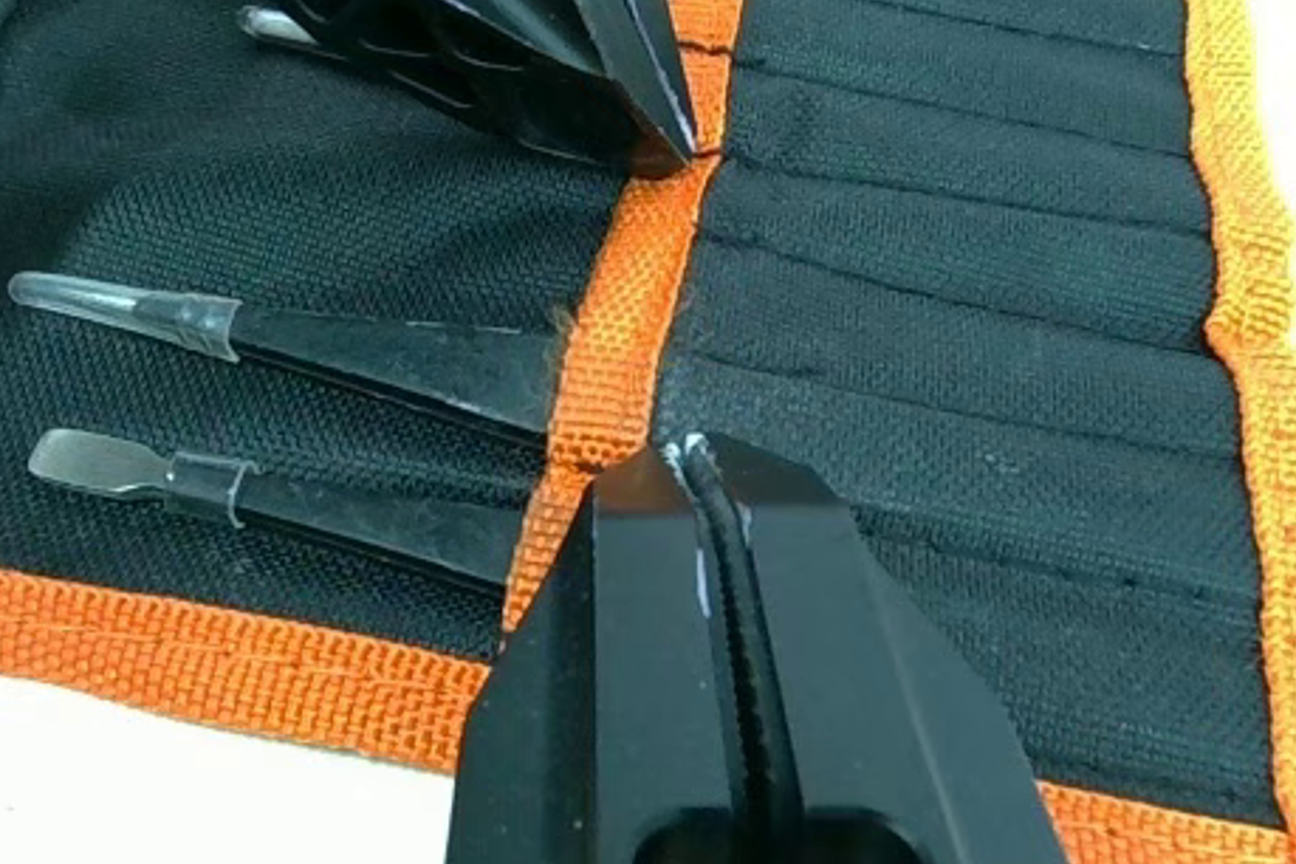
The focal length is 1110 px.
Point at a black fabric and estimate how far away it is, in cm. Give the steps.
Pixel: (947, 300)
Opposite edges: (680, 305), (1212, 262)
Span in pixels = √((1212 - 680)² + (305 - 262)²) = 534 px
True span ≈ 5.8 cm
Distance = focal length × true span / span in pixels = 1110 × 5.8 / 534 = 12.1 cm
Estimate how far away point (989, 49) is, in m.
0.139
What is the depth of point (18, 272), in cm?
11.8
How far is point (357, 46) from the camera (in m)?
0.116
